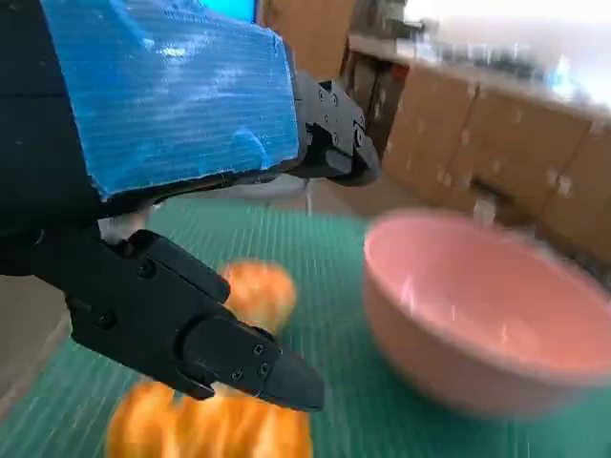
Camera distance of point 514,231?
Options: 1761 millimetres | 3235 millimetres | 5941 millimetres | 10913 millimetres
1761 millimetres
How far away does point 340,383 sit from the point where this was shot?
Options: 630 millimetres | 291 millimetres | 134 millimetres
291 millimetres
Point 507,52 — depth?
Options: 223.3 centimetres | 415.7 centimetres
223.3 centimetres
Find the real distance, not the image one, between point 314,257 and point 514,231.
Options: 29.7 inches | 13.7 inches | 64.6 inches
64.6 inches
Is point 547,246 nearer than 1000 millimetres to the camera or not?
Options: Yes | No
No
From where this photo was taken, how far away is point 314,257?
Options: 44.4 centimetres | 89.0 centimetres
44.4 centimetres
